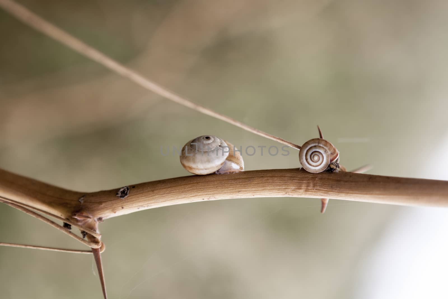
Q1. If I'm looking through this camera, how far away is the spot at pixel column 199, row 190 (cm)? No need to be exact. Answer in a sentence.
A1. The scene depth at the spot at pixel column 199, row 190 is 8 cm.

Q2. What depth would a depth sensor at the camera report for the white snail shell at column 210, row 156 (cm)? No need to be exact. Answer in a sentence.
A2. From the viewpoint of this photo, the white snail shell at column 210, row 156 is 9 cm away.

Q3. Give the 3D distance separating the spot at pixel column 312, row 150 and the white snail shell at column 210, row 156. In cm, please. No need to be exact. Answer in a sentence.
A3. Going straight from the spot at pixel column 312, row 150 to the white snail shell at column 210, row 156 covers 2 cm.

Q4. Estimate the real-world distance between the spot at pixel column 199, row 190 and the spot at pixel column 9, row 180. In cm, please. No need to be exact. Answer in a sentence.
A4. The spot at pixel column 199, row 190 and the spot at pixel column 9, row 180 sit about 4 cm from each other.

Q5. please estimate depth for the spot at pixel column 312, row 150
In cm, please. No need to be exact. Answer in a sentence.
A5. The camera is separated from the spot at pixel column 312, row 150 by 8 cm.

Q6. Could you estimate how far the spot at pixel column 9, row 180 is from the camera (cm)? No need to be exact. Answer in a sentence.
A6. The spot at pixel column 9, row 180 appears at a camera distance of 8 cm.

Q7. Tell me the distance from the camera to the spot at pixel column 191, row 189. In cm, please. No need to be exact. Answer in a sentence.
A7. The range from the camera to the spot at pixel column 191, row 189 is 8 cm.

